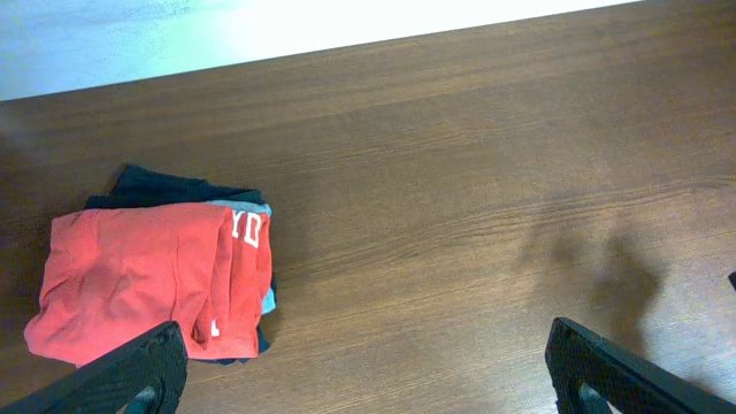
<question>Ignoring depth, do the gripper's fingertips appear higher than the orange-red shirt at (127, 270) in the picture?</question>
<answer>No</answer>
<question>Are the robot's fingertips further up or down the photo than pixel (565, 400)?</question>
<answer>Up</answer>
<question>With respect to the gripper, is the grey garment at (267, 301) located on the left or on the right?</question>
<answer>Left</answer>
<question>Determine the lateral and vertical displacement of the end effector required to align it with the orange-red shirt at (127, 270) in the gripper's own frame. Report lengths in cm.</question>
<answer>Left: 26.9 cm; down: 17.3 cm</answer>
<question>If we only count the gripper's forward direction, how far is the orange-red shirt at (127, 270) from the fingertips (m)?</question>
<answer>About 0.268 m</answer>
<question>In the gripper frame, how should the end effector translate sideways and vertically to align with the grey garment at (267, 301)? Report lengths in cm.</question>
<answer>Left: 12.8 cm; down: 24.1 cm</answer>
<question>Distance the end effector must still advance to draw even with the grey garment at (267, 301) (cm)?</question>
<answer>About 29.8 cm</answer>
